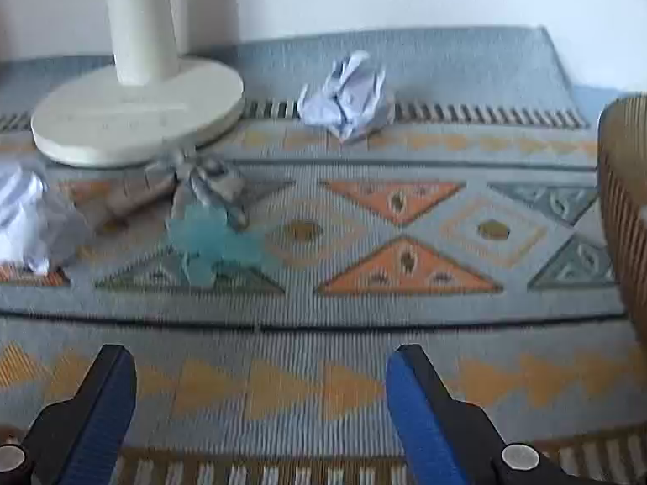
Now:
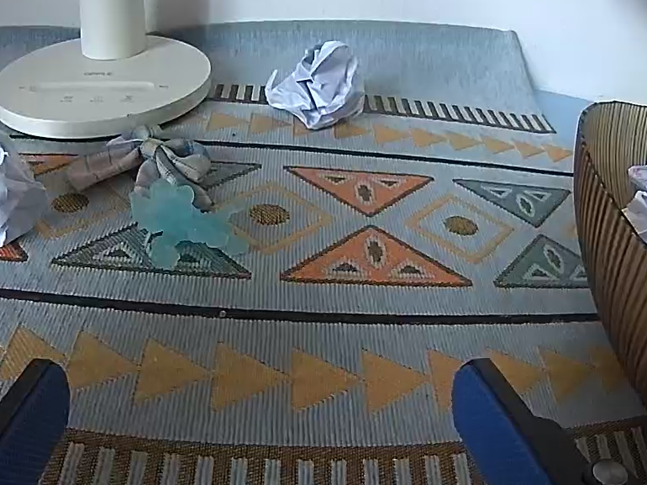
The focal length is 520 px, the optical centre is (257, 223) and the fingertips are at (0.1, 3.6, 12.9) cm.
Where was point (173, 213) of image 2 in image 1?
[209, 234]
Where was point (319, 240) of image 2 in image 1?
[353, 253]
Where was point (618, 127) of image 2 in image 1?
[641, 121]
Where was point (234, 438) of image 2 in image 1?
[267, 449]
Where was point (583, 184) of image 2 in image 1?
[603, 183]
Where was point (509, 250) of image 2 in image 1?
[542, 251]
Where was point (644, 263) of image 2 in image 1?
out of view
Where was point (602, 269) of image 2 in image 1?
[623, 269]
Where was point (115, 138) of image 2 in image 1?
[152, 163]
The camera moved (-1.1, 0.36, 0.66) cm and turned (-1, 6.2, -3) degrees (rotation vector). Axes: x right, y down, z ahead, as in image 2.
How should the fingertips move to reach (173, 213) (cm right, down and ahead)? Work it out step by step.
Match in image 1: (209, 234)
Lens distortion: small
Corrected for the turn = (209, 234) rotated by (1, -6.2, 3) degrees = (151, 221)
Shift in x = 151 − 173 = -22 px
Pixels from centre = 151 − 257 = -106 px
Depth = (focal length × move right − pixels from centre × move ahead) / shift = (520 × (-1.1) − (-106) × 0.66) / (-22) = (-572 − (-69.96)) / (-22) = -502.04 / (-22) = 22.8 cm
Right of the camera = (x − centre x) × depth / focal length = (173 − 257) × 22.8 / 520 = -3.7 cm
Down from the camera = (y − centre y) × depth / focal length = (213 − 223) × 22.8 / 520 = -0.4 cm
Offset = (right, down, depth) − fingertips = (-3.7, -0.4, 22.8) − (0.1, 3.6, 12.9) = (-3.8, -4.0, 9.9) cm
Between the fingers? no
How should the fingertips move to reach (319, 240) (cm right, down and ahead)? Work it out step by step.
Match in image 1: (353, 253)
Lens distortion: small
Corrected for the turn = (353, 253) rotated by (1, -6.2, 3) degrees = (294, 247)
Shift in x = 294 − 319 = -25 px
Pixels from centre = 294 − 257 = 37 px
Depth = (focal length × move right − pixels from centre × move ahead) / shift = (520 × (-1.1) − 37 × 0.66) / (-25) = (-572 − 24.42) / (-25) = -596.42 / (-25) = 23.9 cm
Right of the camera = (x − centre x) × depth / focal length = (319 − 257) × 23.9 / 520 = 2.8 cm
Down from the camera = (y − centre y) × depth / focal length = (240 − 223) × 23.9 / 520 = 0.8 cm
Offset = (right, down, depth) − fingertips = (2.8, 0.8, 23.9) − (0.1, 3.6, 12.9) = (2.7, -2.8, 11.0) cm
Between the fingers? no
